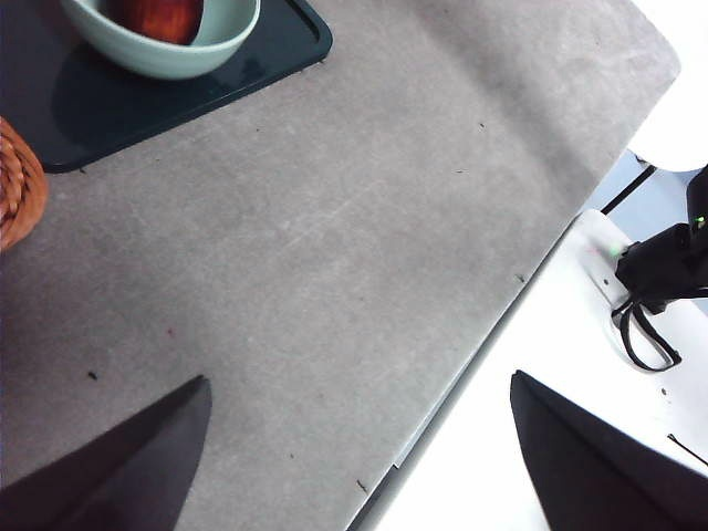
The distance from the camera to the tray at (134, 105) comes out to 33 cm.
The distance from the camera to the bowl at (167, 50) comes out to 29 cm.
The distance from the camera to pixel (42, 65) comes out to 31 cm.
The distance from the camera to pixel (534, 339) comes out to 40 cm.
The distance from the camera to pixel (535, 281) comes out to 43 cm.
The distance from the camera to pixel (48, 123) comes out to 30 cm.
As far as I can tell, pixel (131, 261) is 29 cm from the camera.
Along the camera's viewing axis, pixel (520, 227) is 45 cm out.
